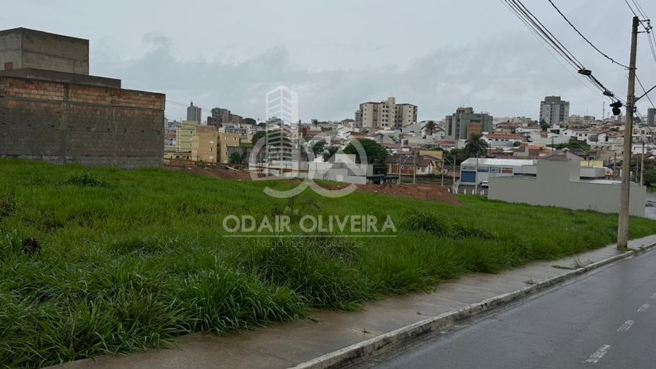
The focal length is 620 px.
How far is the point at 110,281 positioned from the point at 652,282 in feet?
42.1

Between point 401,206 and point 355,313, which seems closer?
point 355,313

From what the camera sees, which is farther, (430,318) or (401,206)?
(401,206)

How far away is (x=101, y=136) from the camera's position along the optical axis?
2307 centimetres

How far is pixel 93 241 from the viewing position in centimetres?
975

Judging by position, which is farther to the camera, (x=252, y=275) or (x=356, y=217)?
(x=356, y=217)

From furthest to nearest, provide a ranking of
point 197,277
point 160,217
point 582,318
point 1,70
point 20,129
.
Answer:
point 1,70 → point 20,129 → point 160,217 → point 582,318 → point 197,277

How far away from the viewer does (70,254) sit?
27.5 ft

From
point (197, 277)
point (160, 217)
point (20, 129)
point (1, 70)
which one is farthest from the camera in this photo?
point (1, 70)

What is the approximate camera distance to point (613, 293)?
41.6ft

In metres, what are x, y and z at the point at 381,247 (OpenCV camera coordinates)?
(1.04, 1.23, 12.20)

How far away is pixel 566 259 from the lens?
1782 centimetres

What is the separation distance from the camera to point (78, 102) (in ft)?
72.5

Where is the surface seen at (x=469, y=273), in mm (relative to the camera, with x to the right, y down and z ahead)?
(2979, 1873, 13135)

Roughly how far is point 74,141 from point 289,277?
16122 millimetres

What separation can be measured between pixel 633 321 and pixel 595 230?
1822 centimetres

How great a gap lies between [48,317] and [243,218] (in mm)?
8546

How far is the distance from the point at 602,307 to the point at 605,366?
4.24 meters

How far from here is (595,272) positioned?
53.1ft

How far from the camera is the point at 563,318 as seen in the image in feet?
32.0

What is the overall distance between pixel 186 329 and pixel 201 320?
228mm

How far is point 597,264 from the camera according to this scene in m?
17.5

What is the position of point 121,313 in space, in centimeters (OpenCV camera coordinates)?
(-219, 136, 650)
